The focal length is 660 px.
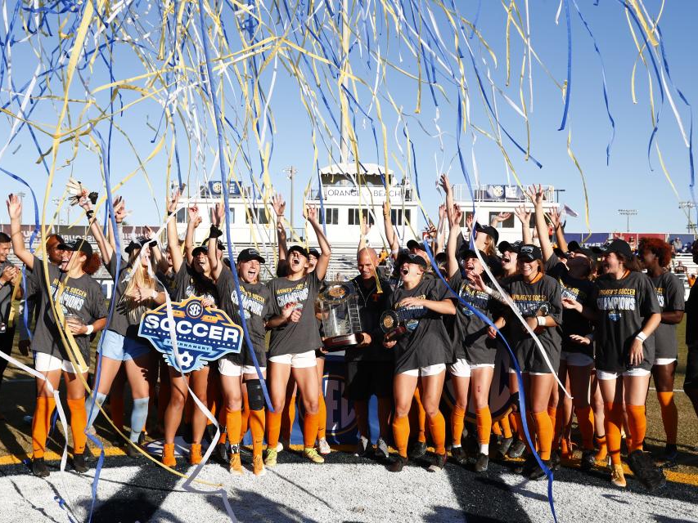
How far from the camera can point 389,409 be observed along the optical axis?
554cm

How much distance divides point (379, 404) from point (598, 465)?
1764 millimetres

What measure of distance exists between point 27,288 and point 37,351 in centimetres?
121

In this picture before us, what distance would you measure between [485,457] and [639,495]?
1.09m

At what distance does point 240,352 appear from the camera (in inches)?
194

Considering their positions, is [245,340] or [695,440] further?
[695,440]

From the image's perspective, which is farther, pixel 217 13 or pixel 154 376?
pixel 154 376

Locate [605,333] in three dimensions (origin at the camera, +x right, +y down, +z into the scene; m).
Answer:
(1.87, 0.53, 4.85)

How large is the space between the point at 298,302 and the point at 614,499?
2608 millimetres

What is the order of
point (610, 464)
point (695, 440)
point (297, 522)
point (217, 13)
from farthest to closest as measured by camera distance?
1. point (695, 440)
2. point (610, 464)
3. point (297, 522)
4. point (217, 13)

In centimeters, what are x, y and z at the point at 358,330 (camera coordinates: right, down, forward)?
(8, 58, 558)

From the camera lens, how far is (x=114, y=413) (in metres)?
5.88

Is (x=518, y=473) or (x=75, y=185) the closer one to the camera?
(x=75, y=185)

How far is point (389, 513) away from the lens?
411 cm

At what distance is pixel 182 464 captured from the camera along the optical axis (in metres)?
5.04

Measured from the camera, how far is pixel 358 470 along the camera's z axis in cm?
503

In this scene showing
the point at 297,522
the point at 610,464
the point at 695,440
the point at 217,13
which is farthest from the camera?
the point at 695,440

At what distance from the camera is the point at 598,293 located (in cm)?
496

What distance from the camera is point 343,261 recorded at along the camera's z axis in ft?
122

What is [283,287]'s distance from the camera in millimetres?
5223

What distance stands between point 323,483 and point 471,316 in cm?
171

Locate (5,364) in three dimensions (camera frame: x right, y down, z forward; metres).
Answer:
(-3.45, 1.04, 6.63)

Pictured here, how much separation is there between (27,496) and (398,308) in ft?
9.37
